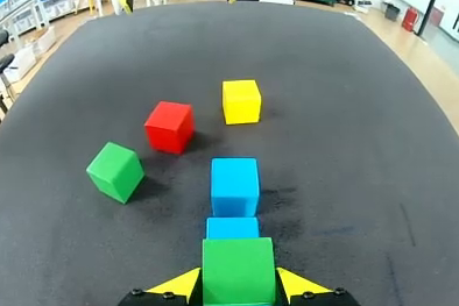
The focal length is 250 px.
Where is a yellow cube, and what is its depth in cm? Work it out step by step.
Position in the image: (241, 97)
Endpoints: (223, 102), (260, 102)
Size in pixels = 260 − 223 = 37 px
Real size ≈ 3.2 cm
Distance from the camera = focal length × real size ÷ size in pixels = 250 × 3.2 ÷ 37 = 21.6 cm
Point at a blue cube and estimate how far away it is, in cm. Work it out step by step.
Position in the image: (235, 191)
Endpoints: (211, 187), (259, 187)
Size in pixels = 259 − 211 = 48 px
Real size ≈ 3.0 cm
Distance from the camera = focal length × real size ÷ size in pixels = 250 × 3.0 ÷ 48 = 15.6 cm
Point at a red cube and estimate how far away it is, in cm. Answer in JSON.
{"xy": [168, 127], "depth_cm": 18.0}
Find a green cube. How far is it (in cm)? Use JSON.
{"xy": [117, 172], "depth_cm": 15.4}
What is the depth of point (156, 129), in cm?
18.2
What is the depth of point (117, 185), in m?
0.156
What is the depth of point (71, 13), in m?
2.601
